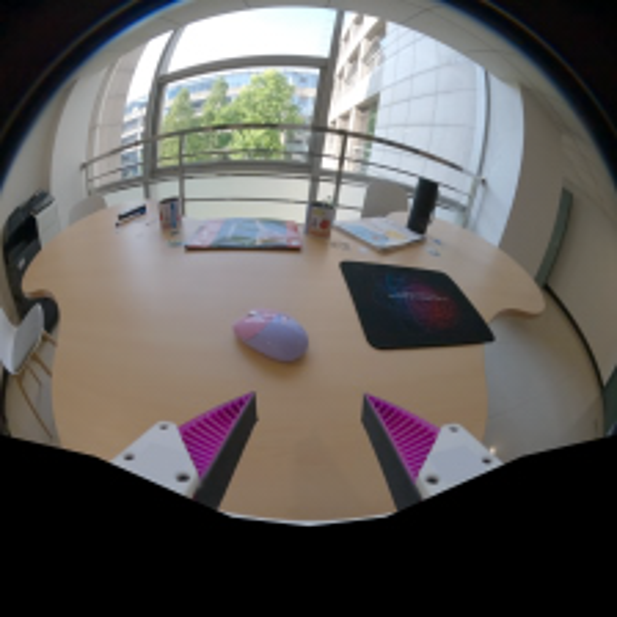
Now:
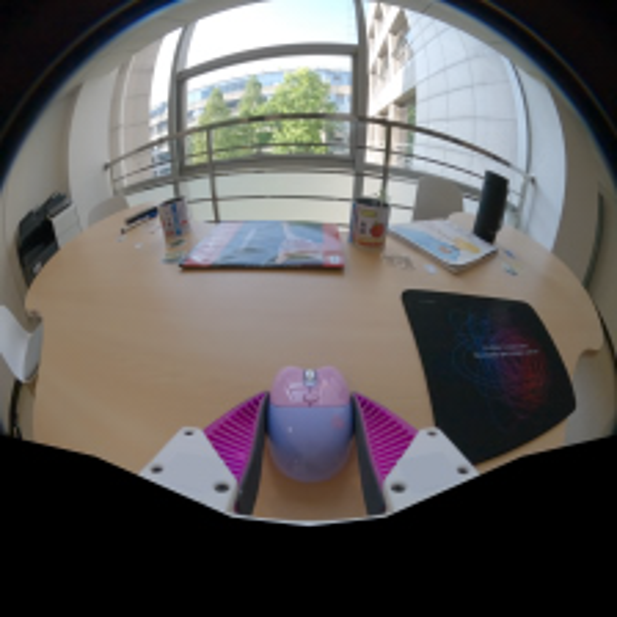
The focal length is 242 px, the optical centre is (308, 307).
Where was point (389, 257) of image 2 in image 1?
[333, 243]
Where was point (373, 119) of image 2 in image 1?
[331, 130]
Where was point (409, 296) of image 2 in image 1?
[345, 264]
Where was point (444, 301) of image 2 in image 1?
[370, 268]
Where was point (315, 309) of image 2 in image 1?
[284, 270]
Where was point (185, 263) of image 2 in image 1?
[189, 245]
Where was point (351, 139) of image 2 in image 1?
[310, 147]
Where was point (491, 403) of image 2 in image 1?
[401, 320]
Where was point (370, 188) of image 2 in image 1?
[325, 192]
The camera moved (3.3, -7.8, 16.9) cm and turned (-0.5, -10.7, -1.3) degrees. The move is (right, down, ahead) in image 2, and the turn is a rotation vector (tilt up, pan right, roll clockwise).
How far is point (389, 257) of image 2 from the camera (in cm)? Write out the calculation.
Match in image 1: (333, 243)
Lens distortion: small
Corrected for the turn = (333, 243) rotated by (0.5, 10.7, 1.3) degrees = (382, 239)
Disparity in y = 239 - 257 = -18 px
Pixels from centre = 239 - 307 = -68 px
Depth = (focal length * move down - pixels from centre * move ahead) / disparity = (242 * (-7.8) - (-68) * 16.9) / (-18) = (-1887.6 - (-1149.2)) / (-18) = -738.4 / (-18) = 41.0 cm
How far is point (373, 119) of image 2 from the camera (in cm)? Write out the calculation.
Match in image 1: (331, 130)
Lens distortion: too large to triangulate
Estimated depth ≈ 121.1 cm
